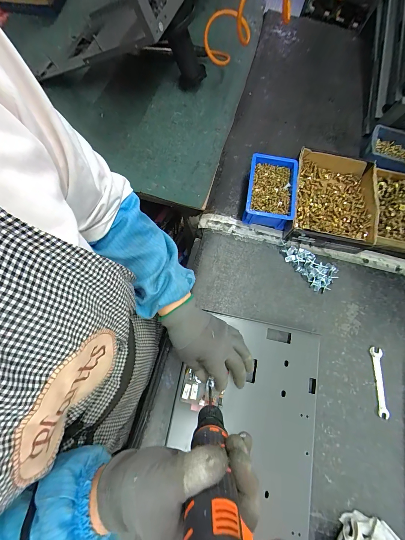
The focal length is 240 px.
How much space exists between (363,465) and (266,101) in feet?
2.594

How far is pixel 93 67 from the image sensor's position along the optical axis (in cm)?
59.4

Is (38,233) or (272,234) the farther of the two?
(272,234)

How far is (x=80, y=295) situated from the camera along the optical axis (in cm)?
18.1

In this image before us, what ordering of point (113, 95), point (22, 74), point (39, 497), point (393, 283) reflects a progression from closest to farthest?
point (22, 74) < point (39, 497) < point (393, 283) < point (113, 95)

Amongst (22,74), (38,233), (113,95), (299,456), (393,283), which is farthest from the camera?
(113,95)

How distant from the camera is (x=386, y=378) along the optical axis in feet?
1.449

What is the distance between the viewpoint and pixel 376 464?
15.96 inches

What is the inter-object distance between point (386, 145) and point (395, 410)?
58.1cm

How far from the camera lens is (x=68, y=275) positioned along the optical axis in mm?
175

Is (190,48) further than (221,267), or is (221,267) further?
(190,48)

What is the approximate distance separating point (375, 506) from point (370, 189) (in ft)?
1.957

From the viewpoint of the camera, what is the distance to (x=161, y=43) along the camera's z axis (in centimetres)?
54.7

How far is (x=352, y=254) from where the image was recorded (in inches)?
20.10

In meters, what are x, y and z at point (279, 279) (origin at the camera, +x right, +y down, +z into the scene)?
(0.156, 0.019, 0.479)

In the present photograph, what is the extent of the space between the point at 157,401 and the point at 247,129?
2.052 feet

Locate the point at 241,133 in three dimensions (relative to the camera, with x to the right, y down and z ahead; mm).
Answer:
(96, -334, 574)

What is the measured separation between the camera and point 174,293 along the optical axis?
0.315m

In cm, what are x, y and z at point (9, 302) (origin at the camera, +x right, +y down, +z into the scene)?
(-11.6, 1.9, 14.1)

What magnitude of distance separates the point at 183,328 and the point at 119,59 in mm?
700

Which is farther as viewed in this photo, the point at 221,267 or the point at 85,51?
the point at 85,51

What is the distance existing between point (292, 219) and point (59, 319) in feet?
1.402

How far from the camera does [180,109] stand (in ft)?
1.897
